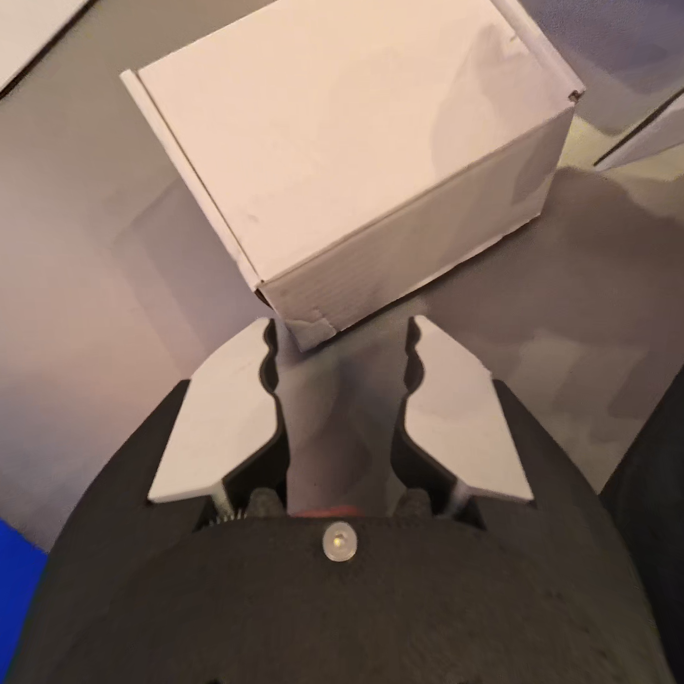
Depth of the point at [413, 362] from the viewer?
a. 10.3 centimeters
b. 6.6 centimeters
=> a
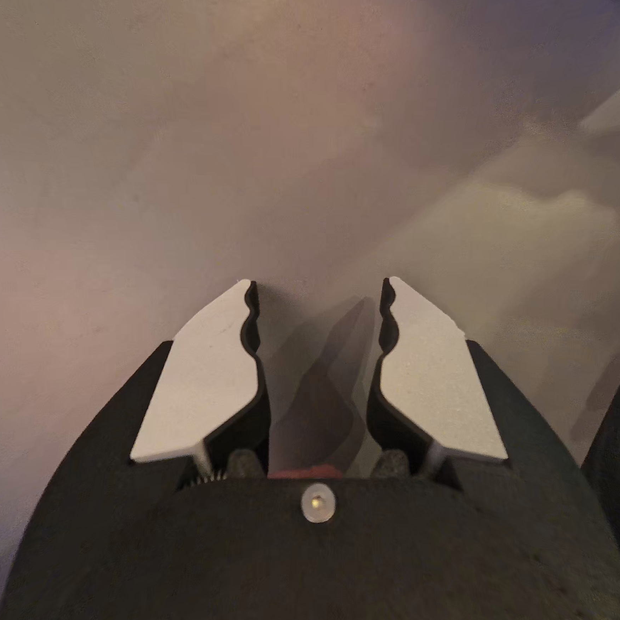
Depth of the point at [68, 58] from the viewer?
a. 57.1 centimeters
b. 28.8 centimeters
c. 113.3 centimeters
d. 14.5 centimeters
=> d
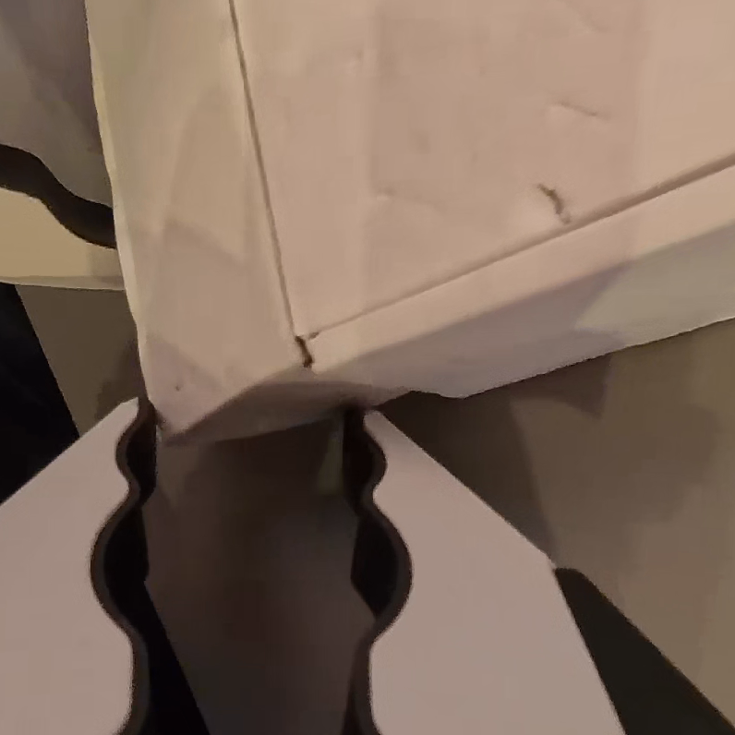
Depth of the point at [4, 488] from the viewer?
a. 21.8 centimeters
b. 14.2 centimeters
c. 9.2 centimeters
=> a
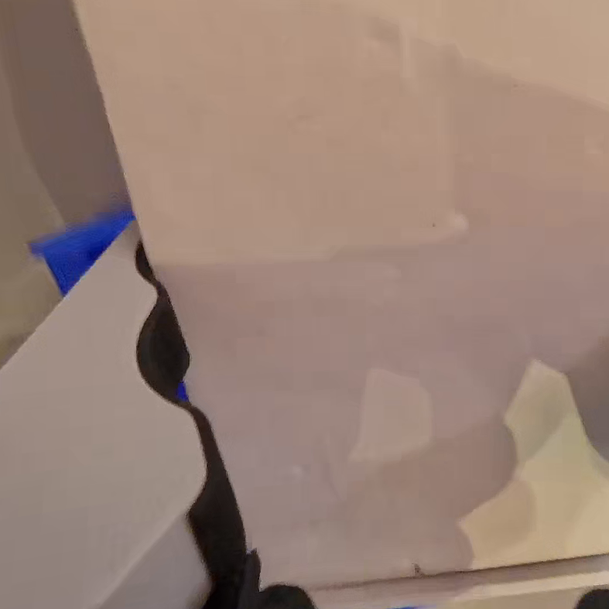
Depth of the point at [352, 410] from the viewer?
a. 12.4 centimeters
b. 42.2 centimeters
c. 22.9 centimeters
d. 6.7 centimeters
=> a
